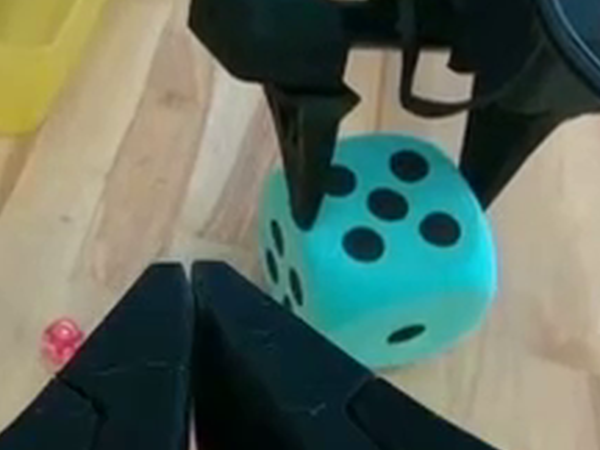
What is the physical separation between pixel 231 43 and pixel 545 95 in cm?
10.3

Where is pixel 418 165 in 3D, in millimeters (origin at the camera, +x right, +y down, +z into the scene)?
(50, -27, 415)

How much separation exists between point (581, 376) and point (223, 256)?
17.9 cm

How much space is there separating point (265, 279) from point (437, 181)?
10.0 cm

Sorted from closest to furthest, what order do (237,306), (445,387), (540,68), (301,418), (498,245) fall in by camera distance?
(301,418) < (237,306) < (540,68) < (445,387) < (498,245)

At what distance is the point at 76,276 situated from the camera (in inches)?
16.83

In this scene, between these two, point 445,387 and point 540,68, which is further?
point 445,387

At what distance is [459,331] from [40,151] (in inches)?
9.12

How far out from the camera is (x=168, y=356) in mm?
79

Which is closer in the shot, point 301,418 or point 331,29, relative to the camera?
point 301,418

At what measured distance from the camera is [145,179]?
48.1 cm

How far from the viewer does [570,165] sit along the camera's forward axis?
0.577 m

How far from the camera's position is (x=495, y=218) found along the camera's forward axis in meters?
0.530

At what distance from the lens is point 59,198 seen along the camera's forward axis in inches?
17.97

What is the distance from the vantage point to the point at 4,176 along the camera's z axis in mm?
456

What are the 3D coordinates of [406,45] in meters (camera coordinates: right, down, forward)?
(0.037, -0.065, 0.337)

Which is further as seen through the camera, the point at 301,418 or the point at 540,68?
the point at 540,68

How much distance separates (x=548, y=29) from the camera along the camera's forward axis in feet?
0.856

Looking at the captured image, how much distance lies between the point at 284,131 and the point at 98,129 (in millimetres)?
175

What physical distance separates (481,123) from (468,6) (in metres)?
0.094

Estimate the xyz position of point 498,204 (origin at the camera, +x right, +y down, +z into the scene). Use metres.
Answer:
(0.108, -0.013, 0.538)

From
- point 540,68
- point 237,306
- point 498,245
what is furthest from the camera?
point 498,245

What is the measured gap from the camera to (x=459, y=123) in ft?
1.909
